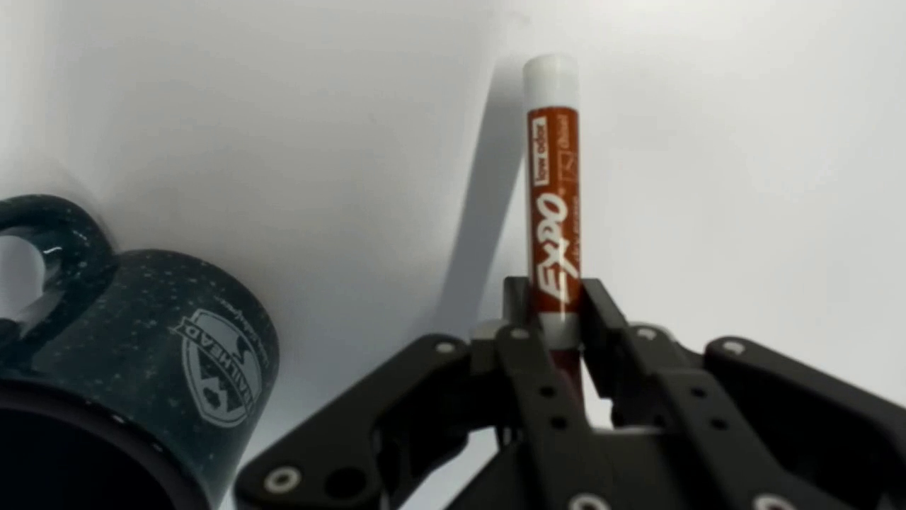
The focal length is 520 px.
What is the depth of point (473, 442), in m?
0.265
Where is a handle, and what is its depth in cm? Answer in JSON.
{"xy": [42, 218], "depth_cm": 19.0}
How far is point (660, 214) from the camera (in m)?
0.216
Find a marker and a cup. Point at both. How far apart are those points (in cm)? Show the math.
Marker: at (552, 69), depth ≈ 16.4 cm
Cup: at (139, 356), depth ≈ 16.1 cm
Gap across the image ≈ 15.7 cm
Depth gap = 16.4 - 16.1 = 0.3 cm
Total distance = √(gap across the image² + depth gap²) = √(15.7² + 0.3²) = 15.7 cm
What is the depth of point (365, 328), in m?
0.237
